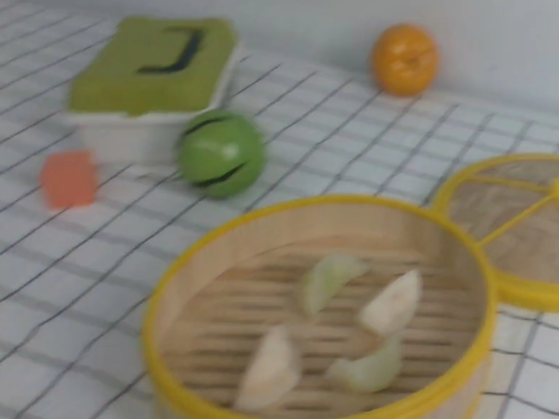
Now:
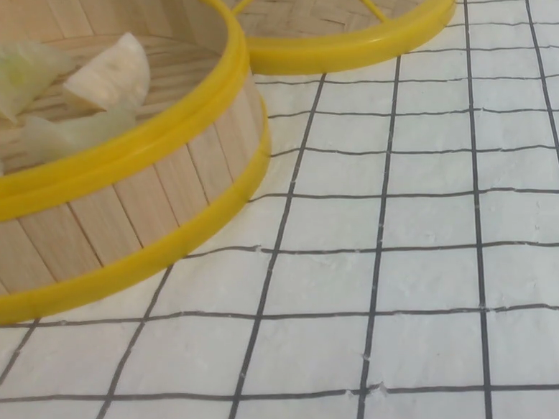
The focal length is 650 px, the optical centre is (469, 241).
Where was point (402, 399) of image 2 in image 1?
out of view
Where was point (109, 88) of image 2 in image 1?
[389, 315]
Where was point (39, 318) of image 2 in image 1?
out of view
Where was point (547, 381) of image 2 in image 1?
out of view
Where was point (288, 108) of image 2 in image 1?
[505, 344]
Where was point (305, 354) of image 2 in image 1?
out of view
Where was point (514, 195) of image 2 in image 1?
out of view
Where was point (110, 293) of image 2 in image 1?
out of view
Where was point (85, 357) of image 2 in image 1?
out of view
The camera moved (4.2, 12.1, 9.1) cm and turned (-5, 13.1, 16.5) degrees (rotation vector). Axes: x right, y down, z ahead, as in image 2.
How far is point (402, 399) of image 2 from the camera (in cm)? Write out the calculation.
Match in image 1: out of view, so can't triangulate
Depth by eye ≈ 24.7 cm
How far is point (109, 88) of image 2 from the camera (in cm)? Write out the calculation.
Match in image 1: (389, 315)
Lens distortion: small
With the camera's turn undone = (389, 315) rotated by (5, -13.1, -16.5) degrees = (252, 303)
Disparity in y = 303 − 88 = 215 px
Pixels from centre = 303 − 241 = 62 px
Depth = (focal length × move down − pixels from centre × move ahead) ÷ disparity = (650 × 12.1 − 62 × 9.1) ÷ 215 = (7865 − 564.2) ÷ 215 = 7300.8 ÷ 215 = 34.0 cm
